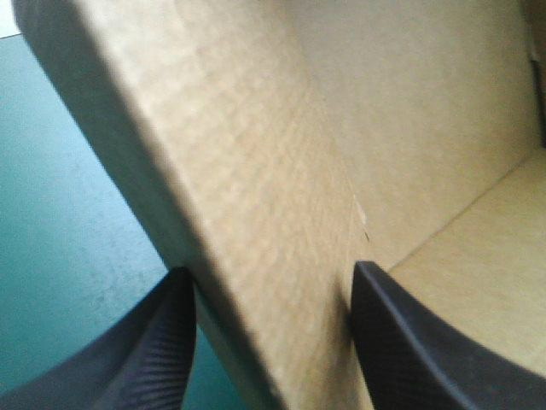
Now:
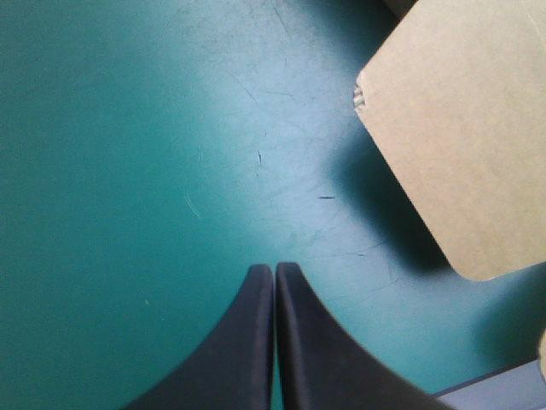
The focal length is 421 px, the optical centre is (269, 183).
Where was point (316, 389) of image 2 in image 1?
on the gripper
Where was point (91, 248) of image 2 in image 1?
out of view
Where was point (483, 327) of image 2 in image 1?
out of view
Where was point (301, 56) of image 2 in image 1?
out of view
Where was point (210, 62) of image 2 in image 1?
out of view
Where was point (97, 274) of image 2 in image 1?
out of view
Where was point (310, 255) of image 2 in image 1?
out of view
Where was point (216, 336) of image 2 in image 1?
on the gripper
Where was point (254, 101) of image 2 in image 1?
out of view
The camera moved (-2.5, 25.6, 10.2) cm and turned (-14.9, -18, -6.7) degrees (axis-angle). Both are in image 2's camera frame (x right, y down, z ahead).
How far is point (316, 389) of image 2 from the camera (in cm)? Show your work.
In image 1: it moves with the camera, so can't triangulate
Depth ~ 6.2 cm
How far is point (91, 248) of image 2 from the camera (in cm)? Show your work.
In image 1: out of view, so can't triangulate
Depth ~ 26.7 cm
